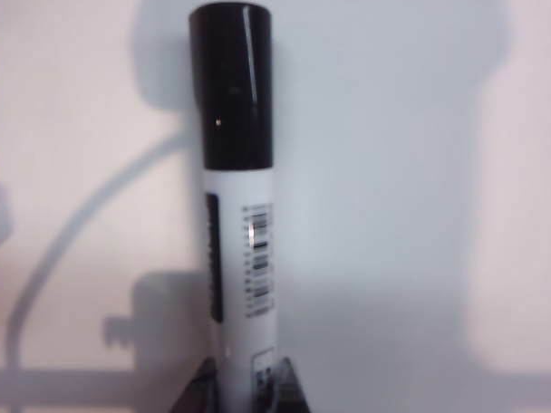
[INFO] the spot at pixel (98,181) depth (from camera): 10.4 cm.
[INFO] Distance (the spot at pixel (525,106), the spot at pixel (292,329)): 7.9 cm.
[INFO] which nearer the spot at pixel (292,329) vs the spot at pixel (236,135): The spot at pixel (236,135).
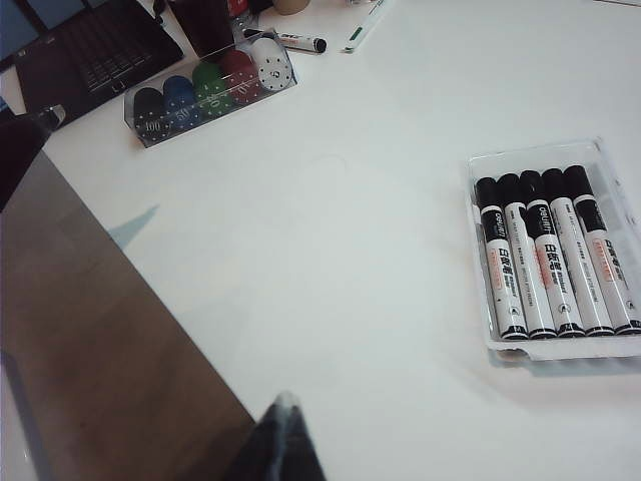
[INFO] the spot at pixel (313,115) depth (from camera): 50.6 cm.
[INFO] Distance (the spot at pixel (397,389), the spot at pixel (362,363)): 3.0 cm.
[INFO] which nearer the spot at pixel (362,363) vs the spot at pixel (446,450): The spot at pixel (446,450).
